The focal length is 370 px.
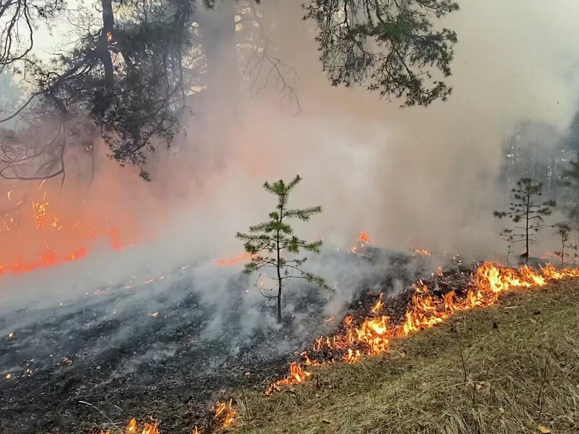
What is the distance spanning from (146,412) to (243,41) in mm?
11707

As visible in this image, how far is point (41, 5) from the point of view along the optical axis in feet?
25.5

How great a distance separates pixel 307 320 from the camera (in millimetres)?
6371

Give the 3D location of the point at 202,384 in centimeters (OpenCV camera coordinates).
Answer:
(-114, 217, 471)

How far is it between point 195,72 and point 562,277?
1123 centimetres

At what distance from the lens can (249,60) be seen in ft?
41.3

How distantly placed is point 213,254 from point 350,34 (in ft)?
21.4

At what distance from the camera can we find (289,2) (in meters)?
12.1

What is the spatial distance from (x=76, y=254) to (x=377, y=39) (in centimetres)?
993

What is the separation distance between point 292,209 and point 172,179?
423 cm

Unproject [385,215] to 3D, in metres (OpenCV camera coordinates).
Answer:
(3.22, -0.03, 12.40)

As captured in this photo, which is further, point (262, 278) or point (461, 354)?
point (262, 278)

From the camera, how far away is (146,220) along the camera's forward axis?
40.1ft

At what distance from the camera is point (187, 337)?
5.89 m

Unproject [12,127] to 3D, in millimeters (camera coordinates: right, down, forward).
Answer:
(-7028, -2265, 9079)

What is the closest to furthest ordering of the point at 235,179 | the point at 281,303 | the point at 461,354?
1. the point at 461,354
2. the point at 281,303
3. the point at 235,179

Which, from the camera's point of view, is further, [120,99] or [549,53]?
[549,53]

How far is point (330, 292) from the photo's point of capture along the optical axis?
728 centimetres

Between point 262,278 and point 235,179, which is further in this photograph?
point 235,179

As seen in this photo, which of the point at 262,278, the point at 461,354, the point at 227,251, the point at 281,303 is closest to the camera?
the point at 461,354

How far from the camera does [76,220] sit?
11086mm

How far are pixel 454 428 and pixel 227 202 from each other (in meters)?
10.4

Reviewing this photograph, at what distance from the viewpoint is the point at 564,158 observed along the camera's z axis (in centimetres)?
1380
